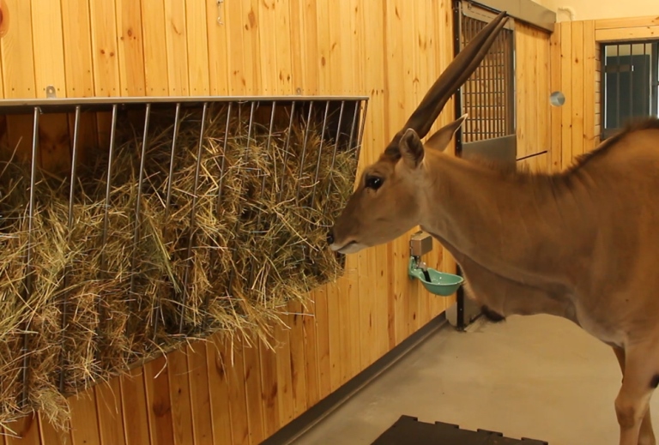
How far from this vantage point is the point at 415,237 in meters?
3.55

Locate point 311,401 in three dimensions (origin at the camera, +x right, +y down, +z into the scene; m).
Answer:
(-0.08, 0.73, 2.79)

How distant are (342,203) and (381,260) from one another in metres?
0.94

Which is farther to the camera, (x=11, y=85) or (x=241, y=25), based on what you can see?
(x=241, y=25)

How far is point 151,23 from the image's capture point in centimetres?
192

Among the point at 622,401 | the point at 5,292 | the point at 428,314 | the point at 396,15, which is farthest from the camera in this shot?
the point at 428,314

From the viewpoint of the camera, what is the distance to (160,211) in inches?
69.4

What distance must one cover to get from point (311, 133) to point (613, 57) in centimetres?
447

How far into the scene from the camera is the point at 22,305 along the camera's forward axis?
1.43 meters

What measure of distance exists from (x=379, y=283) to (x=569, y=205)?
130 cm

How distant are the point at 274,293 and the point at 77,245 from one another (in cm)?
67

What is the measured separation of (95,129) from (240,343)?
3.03ft

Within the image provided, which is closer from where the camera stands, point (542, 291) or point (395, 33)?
point (542, 291)

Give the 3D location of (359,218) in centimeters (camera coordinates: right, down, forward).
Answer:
(9, -1, 214)

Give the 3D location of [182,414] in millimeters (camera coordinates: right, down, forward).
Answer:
(-460, 600, 2135)

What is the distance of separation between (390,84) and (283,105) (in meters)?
1.10

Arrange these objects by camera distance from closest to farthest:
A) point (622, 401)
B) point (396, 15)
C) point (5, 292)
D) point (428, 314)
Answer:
point (5, 292)
point (622, 401)
point (396, 15)
point (428, 314)

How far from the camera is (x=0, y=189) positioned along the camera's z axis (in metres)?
1.51

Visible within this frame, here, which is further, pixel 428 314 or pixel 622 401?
pixel 428 314

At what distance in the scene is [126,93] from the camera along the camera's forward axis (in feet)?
6.12

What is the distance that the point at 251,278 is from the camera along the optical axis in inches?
79.1

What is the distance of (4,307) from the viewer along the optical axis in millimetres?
1400

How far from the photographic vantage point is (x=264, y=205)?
2027mm
